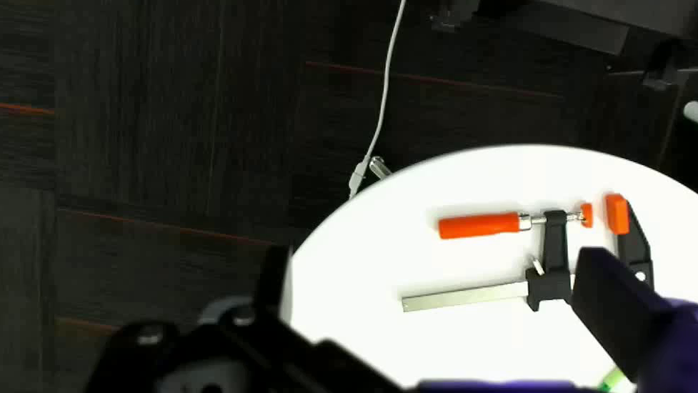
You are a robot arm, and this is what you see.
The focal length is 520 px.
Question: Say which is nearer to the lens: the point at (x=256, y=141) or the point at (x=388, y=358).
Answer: the point at (x=388, y=358)

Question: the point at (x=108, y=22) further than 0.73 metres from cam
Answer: yes

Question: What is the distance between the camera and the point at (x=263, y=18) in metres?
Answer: 1.23 metres

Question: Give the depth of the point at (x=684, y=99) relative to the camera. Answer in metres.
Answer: 1.23 metres

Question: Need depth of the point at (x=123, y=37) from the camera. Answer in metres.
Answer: 1.25 metres

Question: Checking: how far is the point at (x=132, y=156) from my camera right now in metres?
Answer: 1.32 metres

